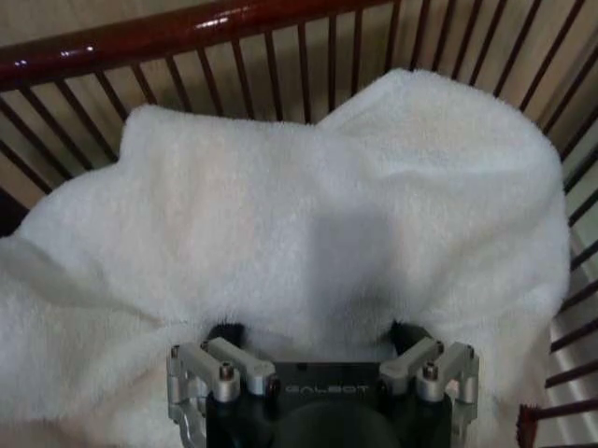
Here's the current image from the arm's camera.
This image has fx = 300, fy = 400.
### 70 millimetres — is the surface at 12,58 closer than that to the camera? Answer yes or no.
no

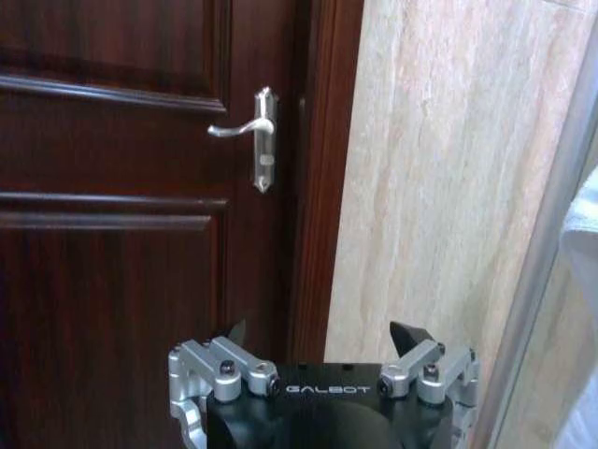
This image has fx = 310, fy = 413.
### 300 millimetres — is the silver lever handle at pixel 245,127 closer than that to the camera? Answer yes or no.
no

